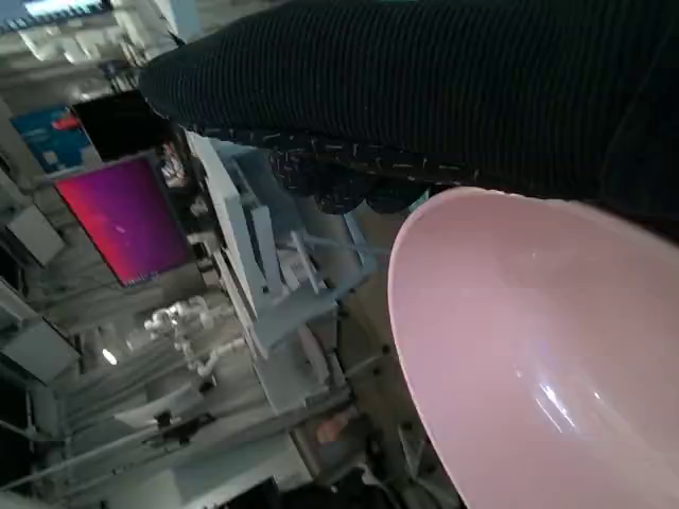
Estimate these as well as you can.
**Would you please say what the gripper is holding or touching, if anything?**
The dark, ribbed gripper or glove appears to be touching the rim of a pink bowl.

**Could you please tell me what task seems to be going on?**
Something pink and glossy seems to be being picked up or moved in a workshop or lab.

**Tell me the distance between the camera and the glove at (446, 95). A rough figure will do.**
6 centimeters.

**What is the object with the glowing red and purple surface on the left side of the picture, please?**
A monitor screen

